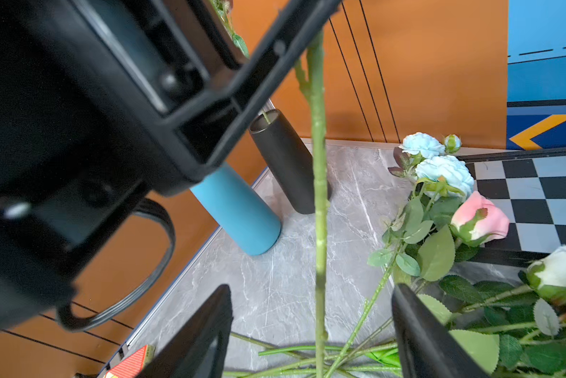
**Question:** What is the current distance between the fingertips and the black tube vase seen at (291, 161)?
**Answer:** 36.1 centimetres.

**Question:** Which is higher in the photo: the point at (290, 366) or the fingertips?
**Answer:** The fingertips.

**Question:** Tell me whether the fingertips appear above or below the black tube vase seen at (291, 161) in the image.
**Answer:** Below.

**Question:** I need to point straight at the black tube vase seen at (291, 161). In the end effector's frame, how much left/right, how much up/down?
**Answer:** Left by 4.0 centimetres, down by 11.7 centimetres.

